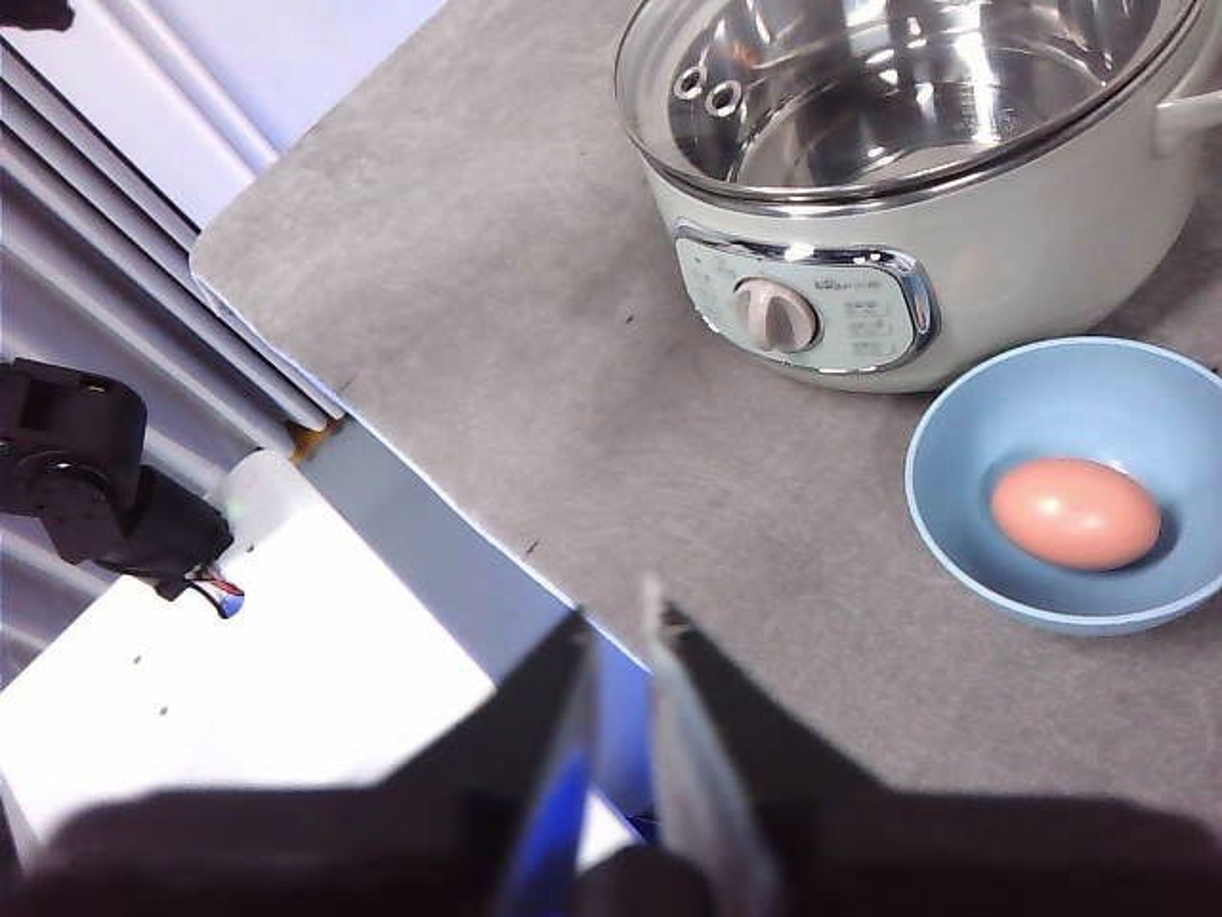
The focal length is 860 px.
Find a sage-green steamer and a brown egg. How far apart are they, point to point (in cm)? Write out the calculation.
Sage-green steamer: at (1012, 285), depth ≈ 33.5 cm
Brown egg: at (1074, 512), depth ≈ 32.5 cm
Gap in the image plane ≈ 8.9 cm
Depth gap = 33.5 - 32.5 = 1.0 cm
Total distance = √(gap in the image plane² + depth gap²) = √(8.9² + 1.0²) = 9.0 cm
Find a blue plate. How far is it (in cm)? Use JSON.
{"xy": [993, 430], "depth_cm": 36.1}
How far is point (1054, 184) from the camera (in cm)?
30.5
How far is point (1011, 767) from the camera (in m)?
0.320
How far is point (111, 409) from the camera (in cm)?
46.3
